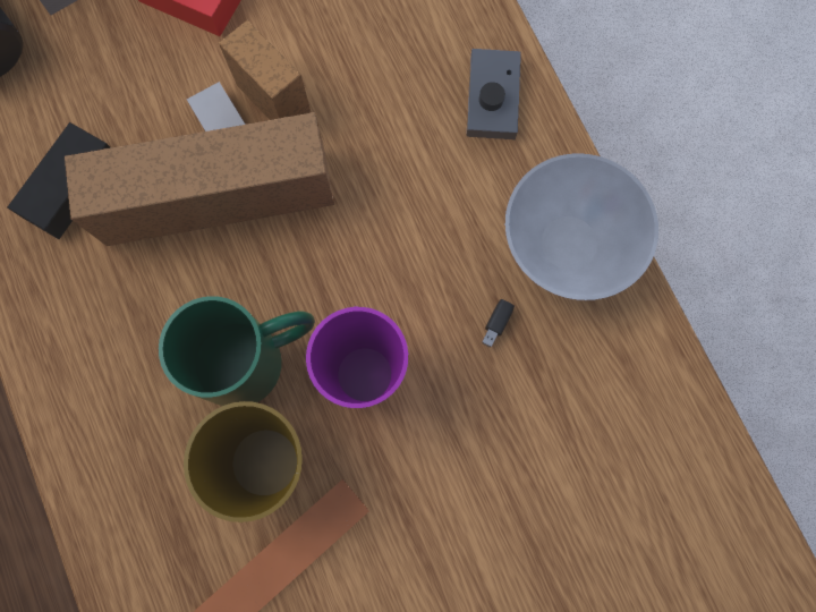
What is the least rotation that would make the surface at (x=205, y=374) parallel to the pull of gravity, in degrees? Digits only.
89

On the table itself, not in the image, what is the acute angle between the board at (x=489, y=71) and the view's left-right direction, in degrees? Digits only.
86

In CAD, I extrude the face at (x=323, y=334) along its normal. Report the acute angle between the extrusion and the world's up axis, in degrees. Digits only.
83

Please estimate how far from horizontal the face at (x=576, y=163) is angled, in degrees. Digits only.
68

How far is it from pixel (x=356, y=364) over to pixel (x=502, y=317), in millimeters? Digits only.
122

